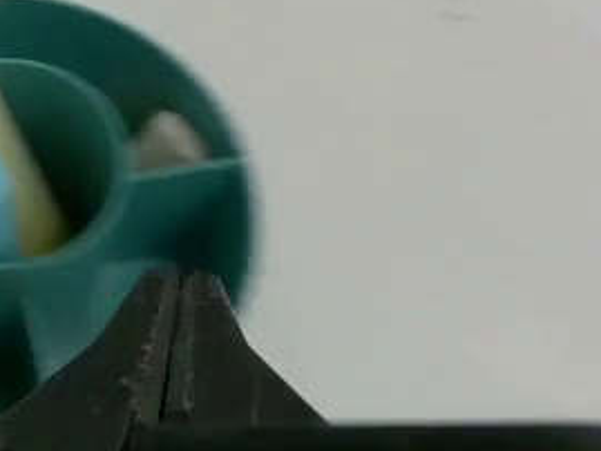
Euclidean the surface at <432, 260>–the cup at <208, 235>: 13.2 centimeters.
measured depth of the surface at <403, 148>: 41.2 centimeters.
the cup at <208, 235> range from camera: 29.1 centimeters.
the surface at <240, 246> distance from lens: 26.5 centimeters.
